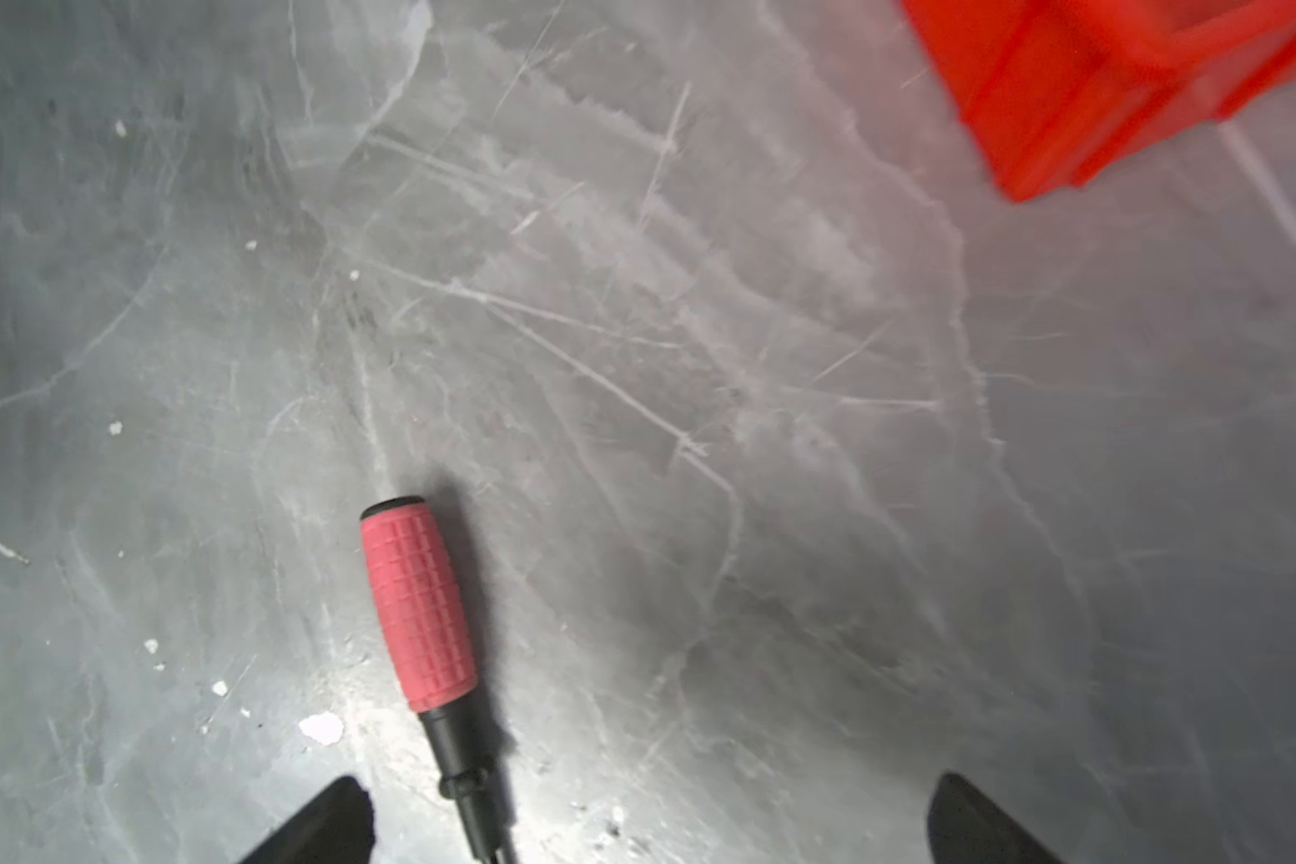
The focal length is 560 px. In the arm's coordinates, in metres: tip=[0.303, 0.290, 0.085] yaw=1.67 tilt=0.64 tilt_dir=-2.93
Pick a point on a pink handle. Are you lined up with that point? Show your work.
Pink handle: pixel (415, 593)
Going straight down, the gripper lands at: (640, 720)
Error right in the picture ≈ -0.062 m
Error up in the picture ≈ 0.034 m
Picture right, in the arm's axes = (cos(yaw), sin(yaw)) = (cos(1.67), sin(1.67)) = (-0.099, 0.995)
Picture up, in the arm's axes = (-sin(yaw), cos(yaw)) = (-0.995, -0.099)
Move = error right × picture right + error up × picture up = -0.062 × (-0.099, 0.995) + 0.034 × (-0.995, -0.099) = (-0.028, -0.065) m
Target = tip + move = (0.303, 0.290) + (-0.028, -0.065) = (0.275, 0.225) m
Distance to move = √((-0.028)² + (-0.065)²) = 0.071 m
Lined up (within 0.02 m)? 0.071 ≥ 0.02, so no
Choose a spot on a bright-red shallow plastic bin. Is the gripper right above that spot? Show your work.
Bright-red shallow plastic bin: pixel (1076, 81)
Going straight down, the gripper lands at: (640, 720)
Error right in the picture ≈ 0.105 m
Error up in the picture ≈ 0.146 m
Picture right, in the arm's axes = (cos(yaw), sin(yaw)) = (cos(1.67), sin(1.67)) = (-0.099, 0.995)
Picture up, in the arm's axes = (-sin(yaw), cos(yaw)) = (-0.995, -0.099)
Move = error right × picture right + error up × picture up = 0.105 × (-0.099, 0.995) + 0.146 × (-0.995, -0.099) = (-0.156, 0.090) m
Target = tip + move = (0.303, 0.290) + (-0.156, 0.090) = (0.147, 0.380) m
Distance to move = √((-0.156)² + 0.090²) = 0.180 m
Lined up (within 0.02 m)? 0.180 ≥ 0.02, so no
